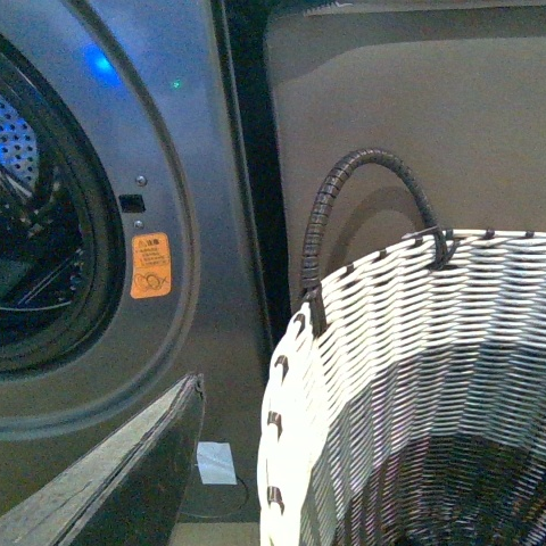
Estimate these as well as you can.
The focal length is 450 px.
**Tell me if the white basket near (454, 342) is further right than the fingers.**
yes

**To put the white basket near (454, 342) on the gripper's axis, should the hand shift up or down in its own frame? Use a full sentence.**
In the gripper frame, pointing straight at the white basket near (454, 342) requires the gripper to move down.

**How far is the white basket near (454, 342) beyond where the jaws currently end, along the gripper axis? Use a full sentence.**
Along where the gripper points, the separation between its tips and the white basket near (454, 342) is 27.3 centimeters.

